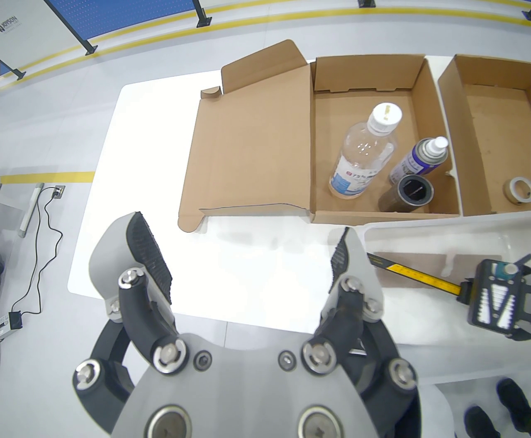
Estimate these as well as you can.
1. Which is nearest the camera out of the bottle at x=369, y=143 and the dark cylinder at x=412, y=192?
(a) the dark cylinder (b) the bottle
(b) the bottle
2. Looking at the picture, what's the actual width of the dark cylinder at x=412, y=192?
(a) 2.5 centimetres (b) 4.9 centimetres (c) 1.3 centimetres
(b) 4.9 centimetres
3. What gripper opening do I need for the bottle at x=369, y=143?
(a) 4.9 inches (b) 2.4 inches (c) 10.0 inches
(b) 2.4 inches
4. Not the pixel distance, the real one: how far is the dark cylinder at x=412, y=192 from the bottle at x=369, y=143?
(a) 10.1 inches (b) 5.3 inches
(b) 5.3 inches
